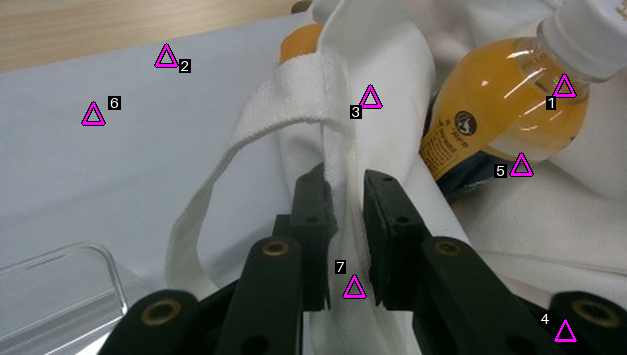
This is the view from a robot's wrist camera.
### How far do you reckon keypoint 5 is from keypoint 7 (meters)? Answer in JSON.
{"estimate_m": 0.10}

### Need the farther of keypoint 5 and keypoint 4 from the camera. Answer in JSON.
{"estimate": "keypoint 5"}

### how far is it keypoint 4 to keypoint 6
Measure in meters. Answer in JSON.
{"estimate_m": 0.27}

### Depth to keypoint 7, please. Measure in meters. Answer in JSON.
{"estimate_m": 0.09}

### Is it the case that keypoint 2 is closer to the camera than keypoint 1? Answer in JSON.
{"estimate": false}

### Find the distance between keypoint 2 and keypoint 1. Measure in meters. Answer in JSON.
{"estimate_m": 0.26}

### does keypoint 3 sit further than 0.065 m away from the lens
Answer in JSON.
{"estimate": true}

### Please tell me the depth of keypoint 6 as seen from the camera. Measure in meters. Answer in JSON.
{"estimate_m": 0.22}

